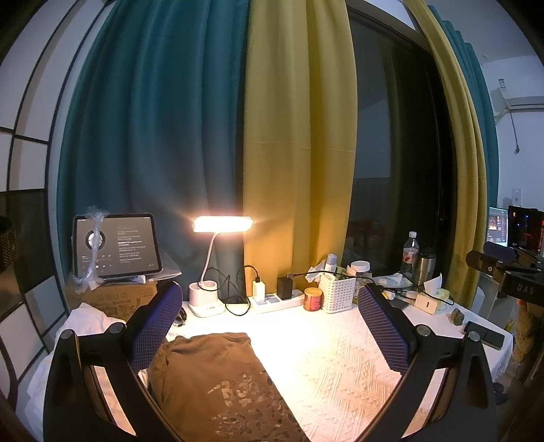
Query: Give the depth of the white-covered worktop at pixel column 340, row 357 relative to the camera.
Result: 39.1 cm.
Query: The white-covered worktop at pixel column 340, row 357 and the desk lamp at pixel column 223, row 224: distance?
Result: 41.6 cm.
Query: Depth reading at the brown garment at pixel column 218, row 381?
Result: 30.2 cm.
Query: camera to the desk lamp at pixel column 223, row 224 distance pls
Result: 47.1 cm.
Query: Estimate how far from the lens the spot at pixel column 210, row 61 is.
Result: 43.0 cm.
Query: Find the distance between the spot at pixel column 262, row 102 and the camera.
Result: 51.9 cm.
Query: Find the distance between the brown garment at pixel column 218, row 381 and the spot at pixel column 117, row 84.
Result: 81.0 cm.
